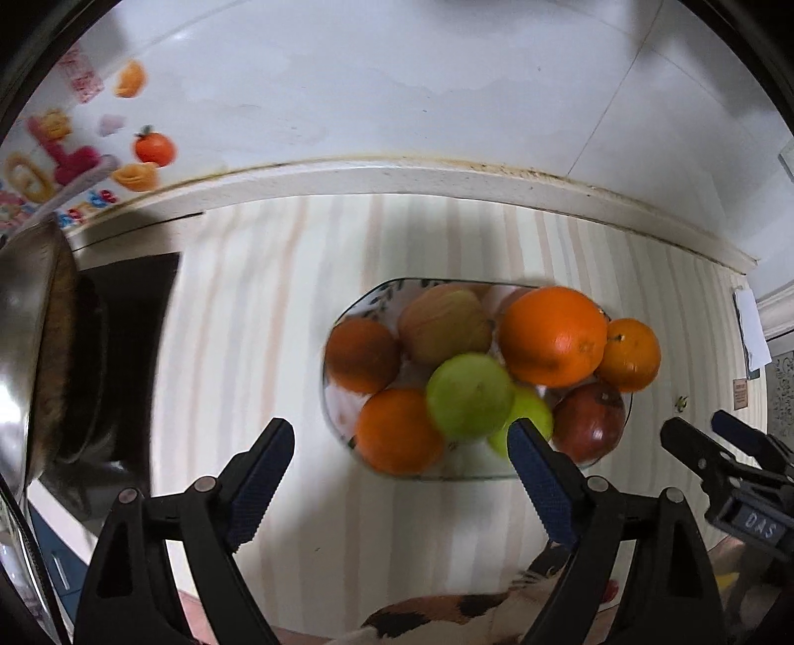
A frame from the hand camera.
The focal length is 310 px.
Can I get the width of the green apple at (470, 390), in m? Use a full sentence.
The width across the green apple at (470, 390) works out to 0.051m.
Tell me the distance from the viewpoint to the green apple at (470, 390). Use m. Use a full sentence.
The camera is separated from the green apple at (470, 390) by 0.161m.
